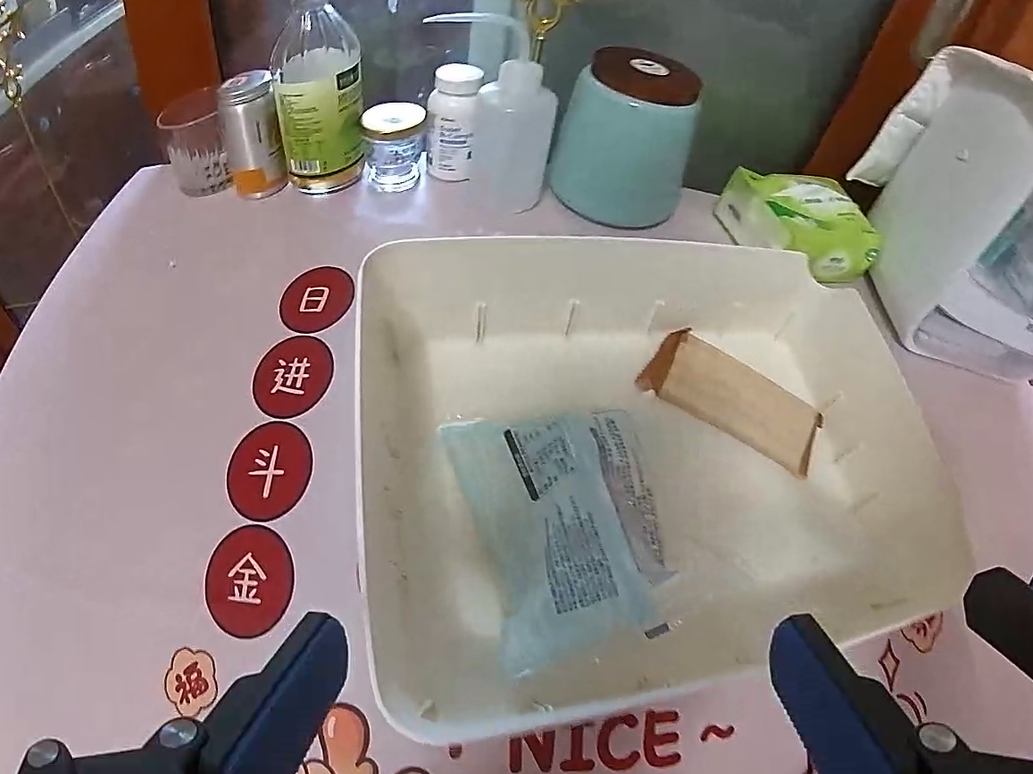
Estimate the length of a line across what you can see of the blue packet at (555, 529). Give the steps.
Actual size ≈ 8.9 cm
Edges: (486, 549), (652, 502)
Apparent size = √((652 − 486)² + (549 − 502)²) = 173 px
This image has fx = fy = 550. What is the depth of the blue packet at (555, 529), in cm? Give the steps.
Depth = focal length × actual size / apparent size = 550 × 8.9 / 173 = 28.3 cm
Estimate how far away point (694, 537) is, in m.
0.313
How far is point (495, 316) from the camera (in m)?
0.331
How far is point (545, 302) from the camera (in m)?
0.329
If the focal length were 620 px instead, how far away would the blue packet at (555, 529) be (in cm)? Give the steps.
Depth = focal length × actual size / apparent size = 620 × 8.9 / 173 = 31.9 cm
